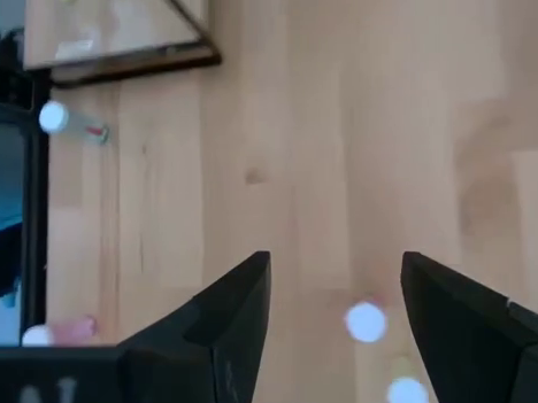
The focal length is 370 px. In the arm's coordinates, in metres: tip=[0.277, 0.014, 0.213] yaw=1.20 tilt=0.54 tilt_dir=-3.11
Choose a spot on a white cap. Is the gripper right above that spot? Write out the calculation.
White cap: at (53, 114)
Where the gripper would land: (371, 256)
Offset right in the picture ≈ -0.280 m
Offset up in the picture ≈ 0.130 m
Picture right, in the arm's axes = (cos(yaw), sin(yaw)) = (cos(1.20), sin(1.20)) = (0.362, 0.932)
Picture up, in the arm's axes = (-sin(yaw), cos(yaw)) = (-0.932, 0.362)
Move = offset right · picture right + offset up · picture up = -0.280 · (0.362, 0.932) + 0.130 · (-0.932, 0.362) = (-0.223, -0.214) m
New position = tip + move = (0.277, 0.014) + (-0.223, -0.214) = (0.054, -0.200) m
Length of the move = √((-0.223)² + (-0.214)²) = 0.309 m
Lined up (within 0.02 m)? 0.309 ≥ 0.02, so no
